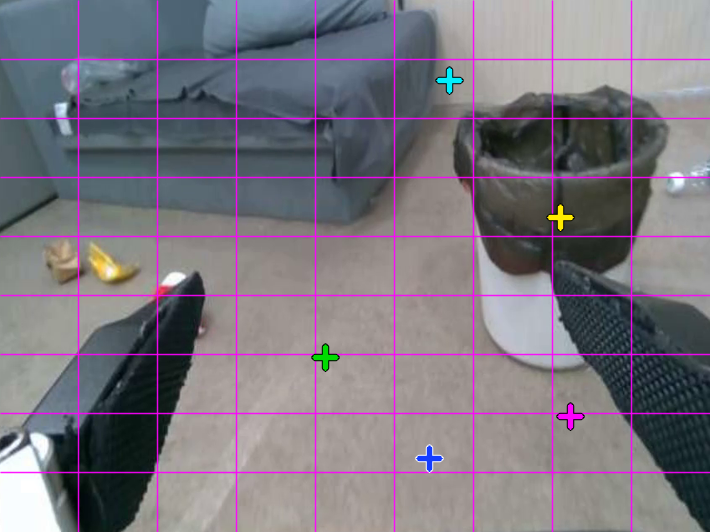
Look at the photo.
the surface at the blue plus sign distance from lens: 22.3 inches
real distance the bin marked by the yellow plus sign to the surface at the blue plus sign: 11.4 inches
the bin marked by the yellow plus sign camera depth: 19.9 inches
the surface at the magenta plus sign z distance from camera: 22.7 inches
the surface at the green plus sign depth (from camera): 28.9 inches
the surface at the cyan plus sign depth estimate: 62.9 inches
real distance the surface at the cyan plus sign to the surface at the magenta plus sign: 48.7 inches
